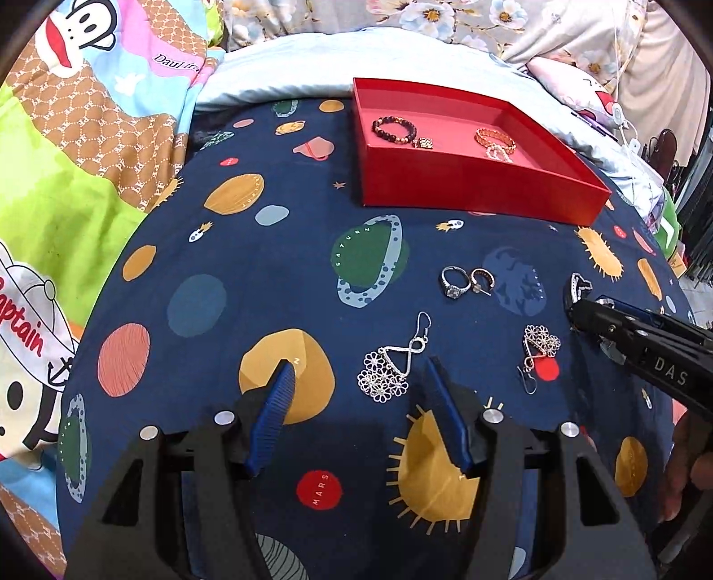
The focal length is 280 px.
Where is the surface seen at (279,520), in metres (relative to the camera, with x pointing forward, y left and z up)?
(0.084, 0.033, -0.099)

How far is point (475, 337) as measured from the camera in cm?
14.1

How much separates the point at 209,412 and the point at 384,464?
85 mm

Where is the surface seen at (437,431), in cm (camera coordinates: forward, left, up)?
(11.2, -3.8, -6.6)

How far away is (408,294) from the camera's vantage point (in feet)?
0.507

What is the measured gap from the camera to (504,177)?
0.552ft

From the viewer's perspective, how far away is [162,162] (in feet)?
0.807

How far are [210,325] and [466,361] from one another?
139 millimetres

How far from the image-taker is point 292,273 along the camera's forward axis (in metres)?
0.159

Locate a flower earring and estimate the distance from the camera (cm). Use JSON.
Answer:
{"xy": [393, 369], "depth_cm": 12.8}

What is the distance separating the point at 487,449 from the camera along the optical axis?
2.46 inches

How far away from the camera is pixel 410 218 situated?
0.186 m

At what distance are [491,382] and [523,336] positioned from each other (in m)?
0.039

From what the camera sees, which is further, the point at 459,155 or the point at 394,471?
the point at 459,155

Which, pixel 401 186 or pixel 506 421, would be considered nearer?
pixel 506 421

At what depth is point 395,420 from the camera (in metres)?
0.115

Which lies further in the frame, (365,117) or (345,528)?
(365,117)
